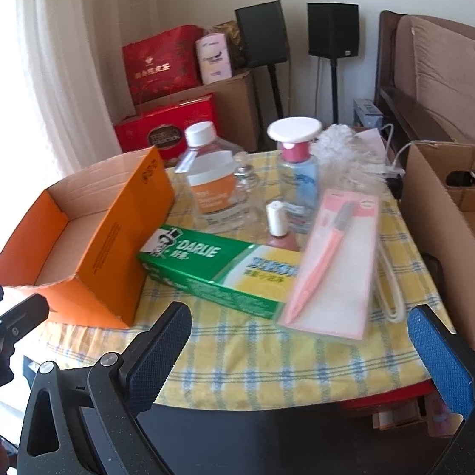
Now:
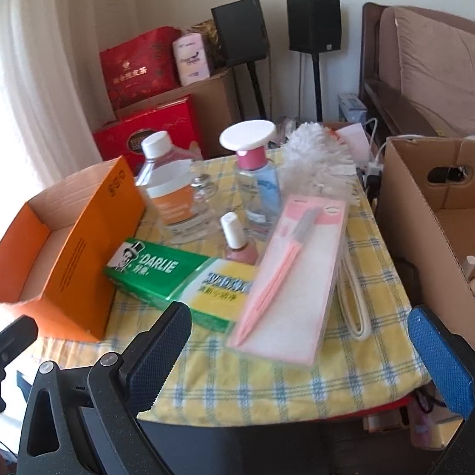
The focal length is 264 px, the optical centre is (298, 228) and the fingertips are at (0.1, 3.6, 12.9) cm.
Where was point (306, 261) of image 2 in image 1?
[347, 249]
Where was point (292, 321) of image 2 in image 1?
[338, 302]
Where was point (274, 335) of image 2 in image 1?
[323, 314]
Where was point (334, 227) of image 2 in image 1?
[370, 220]
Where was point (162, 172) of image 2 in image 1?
[204, 161]
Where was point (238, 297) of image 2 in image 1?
[285, 280]
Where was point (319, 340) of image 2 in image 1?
[366, 319]
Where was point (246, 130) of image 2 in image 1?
[292, 125]
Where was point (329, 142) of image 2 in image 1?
[357, 143]
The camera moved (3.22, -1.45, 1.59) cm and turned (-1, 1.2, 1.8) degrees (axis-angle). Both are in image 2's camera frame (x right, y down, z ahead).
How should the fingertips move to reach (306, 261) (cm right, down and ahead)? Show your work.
Same point in image 1: (347, 249)
Lens distortion: small
Without the rotation = (347, 249) rotated by (1, -1.2, -1.8) degrees = (342, 243)
Shift in x = 342 - 306 = 36 px
Pixels from centre = 342 - 298 = 44 px
Depth = (focal length * move right - pixels from centre * move ahead) / shift = (264 * 3.22 - 44 * 1.59) / 36 = (850.08 - 69.96) / 36 = 780.12 / 36 = 21.7 cm
Right of the camera = (x - centre x) * depth / focal length = (306 - 298) * 21.7 / 264 = 0.7 cm
Down from the camera = (y - centre y) * depth / focal length = (261 - 228) * 21.7 / 264 = 2.7 cm
From the fingertips = (right, down, depth) - fingertips = (0.7, 2.7, 21.7) - (0.1, 3.6, 12.9) = (0.6, -0.9, 8.8) cm
Between the fingers? no
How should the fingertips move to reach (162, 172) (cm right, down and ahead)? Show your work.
Same point in image 1: (204, 161)
Lens distortion: too large to triangulate
Estimated depth ≈ 22.8 cm
Right of the camera ≈ -13.2 cm
Down from the camera ≈ -5.4 cm
From the fingertips = (right, down, depth) - fingertips = (-13.2, -5.4, 22.8) - (0.1, 3.6, 12.9) = (-13.3, -9.0, 9.9) cm
Between the fingers? no
